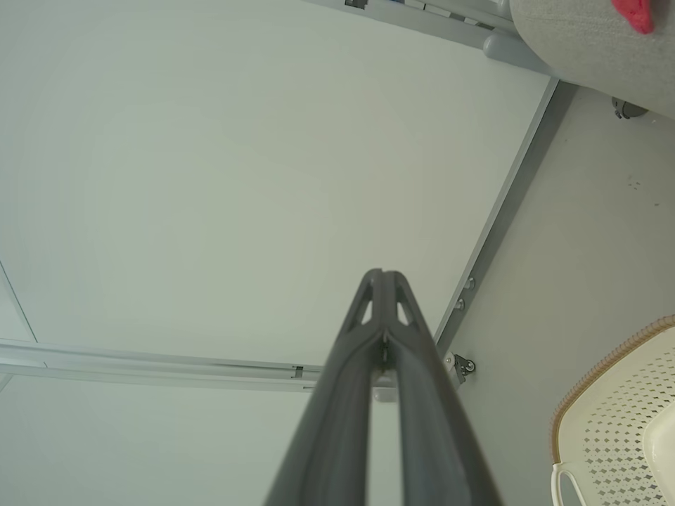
Please tell me whether pixel <650, 270> or pixel <170, 112> is farther from the camera.
Pixel <170, 112>.
Quick sanity check: pixel <180, 368> more than 0.5 meters out from the camera?
Yes.
Which object has the greater depth, pixel <465, 261> or pixel <441, 54>?
Pixel <465, 261>.
How far into the scene is pixel <193, 137>, counting from the camera?
~0.761 meters.
Range to pixel <224, 40>?
~0.667 meters.
